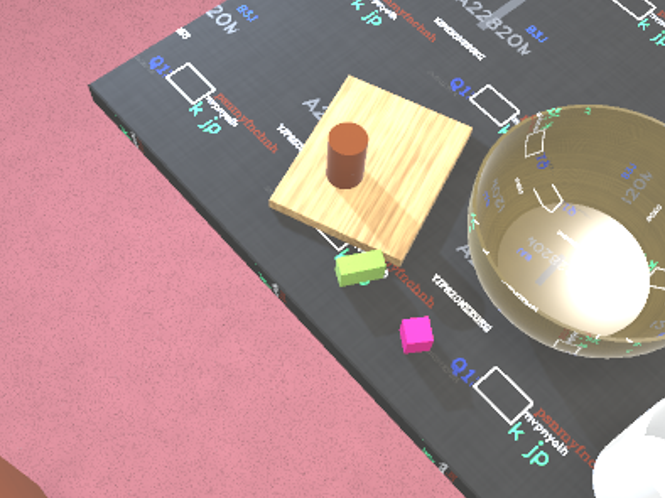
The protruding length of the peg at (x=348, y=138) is 0.057 m.
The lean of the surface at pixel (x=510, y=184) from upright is 33 deg.
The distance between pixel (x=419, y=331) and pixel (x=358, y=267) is 0.082 m.
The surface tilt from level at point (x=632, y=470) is 89 deg.
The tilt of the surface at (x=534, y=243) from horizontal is 0 deg.
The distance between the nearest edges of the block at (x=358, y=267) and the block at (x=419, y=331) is 0.055 m.
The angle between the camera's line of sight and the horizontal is 61 deg.
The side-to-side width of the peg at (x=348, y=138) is 0.037 m.
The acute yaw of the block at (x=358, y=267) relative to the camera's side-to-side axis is 14 deg.
